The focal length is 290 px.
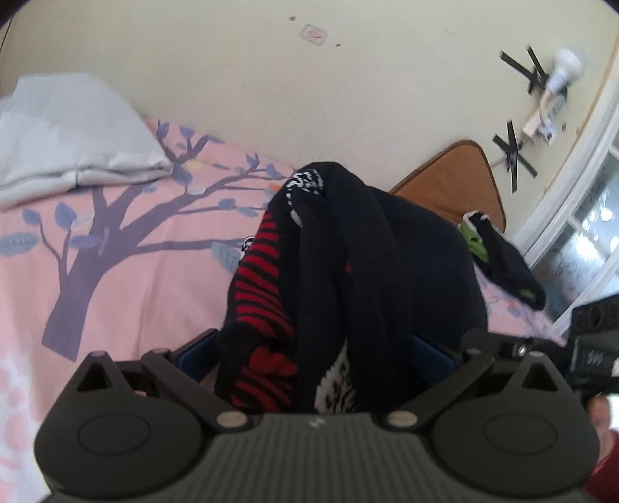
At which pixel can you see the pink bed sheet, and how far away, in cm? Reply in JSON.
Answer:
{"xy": [135, 279], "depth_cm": 15.1}

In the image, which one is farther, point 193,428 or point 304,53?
point 304,53

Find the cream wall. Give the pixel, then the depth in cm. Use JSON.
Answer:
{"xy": [310, 97], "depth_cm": 36.8}

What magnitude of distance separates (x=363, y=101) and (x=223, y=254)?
1.085 ft

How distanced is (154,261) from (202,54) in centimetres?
30.7

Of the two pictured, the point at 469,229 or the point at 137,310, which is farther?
the point at 469,229

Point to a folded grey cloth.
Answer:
(66,143)

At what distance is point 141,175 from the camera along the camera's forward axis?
226mm

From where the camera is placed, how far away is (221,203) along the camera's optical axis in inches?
10.29

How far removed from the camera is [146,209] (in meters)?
0.203

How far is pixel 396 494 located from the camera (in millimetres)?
37

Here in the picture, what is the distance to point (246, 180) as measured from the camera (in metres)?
0.329

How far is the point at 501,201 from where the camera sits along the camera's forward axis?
596 mm

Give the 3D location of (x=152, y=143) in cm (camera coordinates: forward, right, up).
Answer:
(25.1, -17.3, 12.7)

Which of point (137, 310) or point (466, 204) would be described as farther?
point (466, 204)

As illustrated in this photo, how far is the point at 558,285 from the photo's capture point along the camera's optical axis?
59.9 cm

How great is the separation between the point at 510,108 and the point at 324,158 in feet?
1.359

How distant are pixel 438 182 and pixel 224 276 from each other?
460 mm

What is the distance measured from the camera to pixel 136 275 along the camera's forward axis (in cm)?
15.3

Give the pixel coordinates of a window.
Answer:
(592, 232)

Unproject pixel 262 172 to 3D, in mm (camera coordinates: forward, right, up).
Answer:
(369, -72, 122)

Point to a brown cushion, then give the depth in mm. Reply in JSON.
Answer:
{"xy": [453, 186], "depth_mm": 513}
